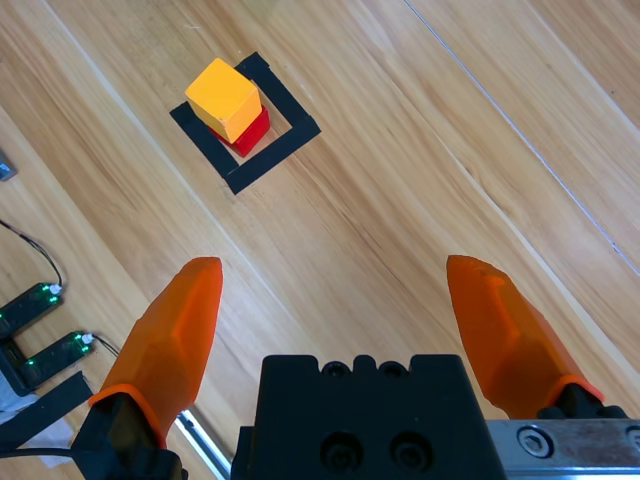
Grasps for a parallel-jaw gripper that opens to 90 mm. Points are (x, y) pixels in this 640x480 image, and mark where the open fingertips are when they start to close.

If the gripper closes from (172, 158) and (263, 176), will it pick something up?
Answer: No

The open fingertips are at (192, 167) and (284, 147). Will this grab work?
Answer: No

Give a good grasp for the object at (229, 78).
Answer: [[195, 149], [259, 69]]

